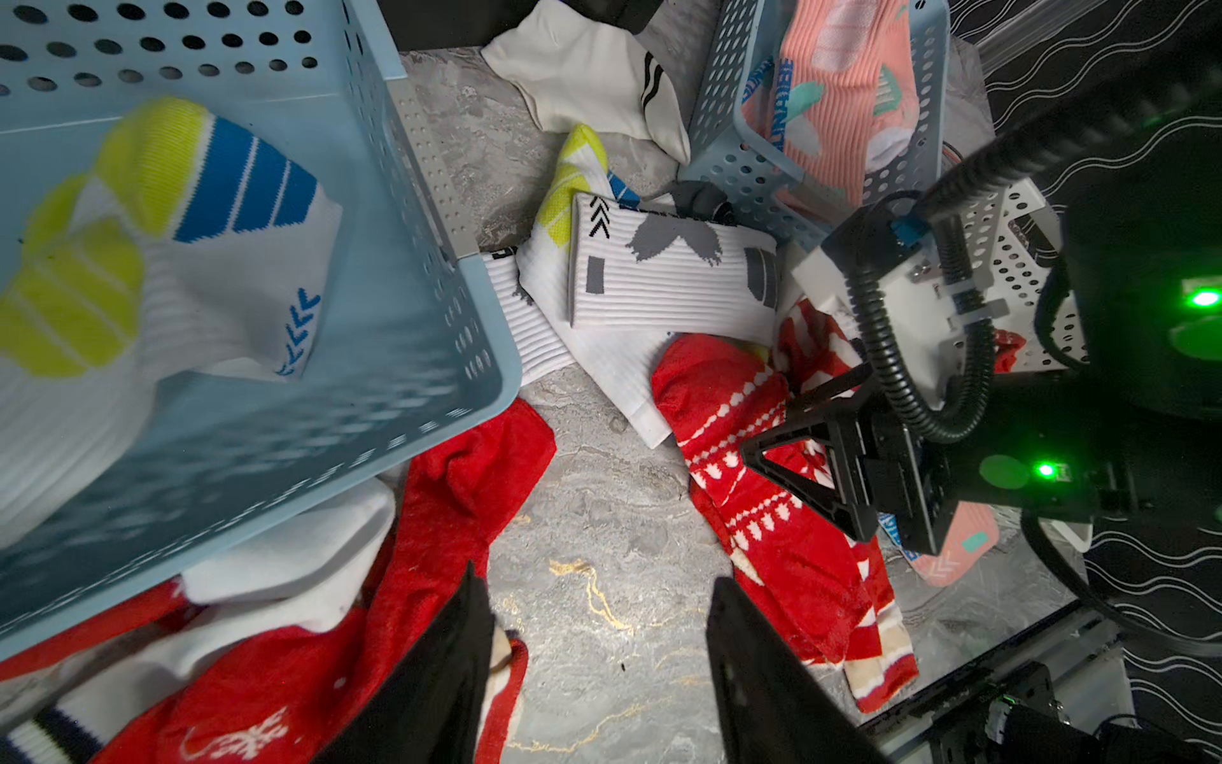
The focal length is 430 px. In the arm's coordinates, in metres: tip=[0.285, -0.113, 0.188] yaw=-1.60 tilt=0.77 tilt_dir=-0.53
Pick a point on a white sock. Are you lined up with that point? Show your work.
White sock: pixel (587, 75)
Spot straight below the gripper: (482, 513)
Error right in the image ~ 0.064 m
Error up in the image ~ 0.289 m
Image right, in the arm's axes = (cos(yaw), sin(yaw)) = (cos(-1.60), sin(-1.60)) = (-0.029, -1.000)
Image up, in the arm's axes = (-sin(yaw), cos(yaw)) = (1.000, -0.029)
Move = error right * image right + error up * image up = 0.064 * (-0.029, -1.000) + 0.289 * (1.000, -0.029) = (0.287, -0.072) m
Target = tip + move = (0.285, -0.113) + (0.287, -0.072) = (0.572, -0.185) m
Distance to move = sqrt(0.287**2 + (-0.072)**2) = 0.296 m
Lined up (within 0.02 m)? 0.296 >= 0.02, so no
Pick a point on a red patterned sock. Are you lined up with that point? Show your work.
Red patterned sock: pixel (719, 396)
Spot straight below the gripper: (482, 513)
Error right in the image ~ 0.141 m
Error up in the image ~ 0.064 m
Image right, in the arm's axes = (cos(yaw), sin(yaw)) = (cos(-1.60), sin(-1.60)) = (-0.029, -1.000)
Image up, in the arm's axes = (-sin(yaw), cos(yaw)) = (1.000, -0.029)
Move = error right * image right + error up * image up = 0.141 * (-0.029, -1.000) + 0.064 * (1.000, -0.029) = (0.060, -0.143) m
Target = tip + move = (0.285, -0.113) + (0.060, -0.143) = (0.345, -0.256) m
Distance to move = sqrt(0.060**2 + (-0.143)**2) = 0.155 m
Lined up (within 0.02 m)? 0.155 >= 0.02, so no
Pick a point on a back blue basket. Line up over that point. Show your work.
Back blue basket: pixel (244, 452)
Spot straight below the gripper: (482, 513)
Error right in the image ~ -0.113 m
Error up in the image ~ 0.031 m
Image right, in the arm's axes = (cos(yaw), sin(yaw)) = (cos(-1.60), sin(-1.60)) = (-0.029, -1.000)
Image up, in the arm's axes = (-sin(yaw), cos(yaw)) = (1.000, -0.029)
Move = error right * image right + error up * image up = -0.113 * (-0.029, -1.000) + 0.031 * (1.000, -0.029) = (0.034, 0.112) m
Target = tip + move = (0.285, -0.113) + (0.034, 0.112) = (0.319, -0.001) m
Distance to move = sqrt(0.034**2 + 0.112**2) = 0.117 m
Already lined up (within 0.02 m)? 0.117 >= 0.02, so no
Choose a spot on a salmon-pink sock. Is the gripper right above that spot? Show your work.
Salmon-pink sock: pixel (846, 109)
Spot straight below the gripper: (482, 513)
Error right in the image ~ 0.273 m
Error up in the image ~ 0.291 m
Image right, in the arm's axes = (cos(yaw), sin(yaw)) = (cos(-1.60), sin(-1.60)) = (-0.029, -1.000)
Image up, in the arm's axes = (-sin(yaw), cos(yaw)) = (1.000, -0.029)
Move = error right * image right + error up * image up = 0.273 * (-0.029, -1.000) + 0.291 * (1.000, -0.029) = (0.283, -0.281) m
Target = tip + move = (0.285, -0.113) + (0.283, -0.281) = (0.568, -0.394) m
Distance to move = sqrt(0.283**2 + (-0.281)**2) = 0.399 m
Lined up (within 0.02 m)? 0.399 >= 0.02, so no
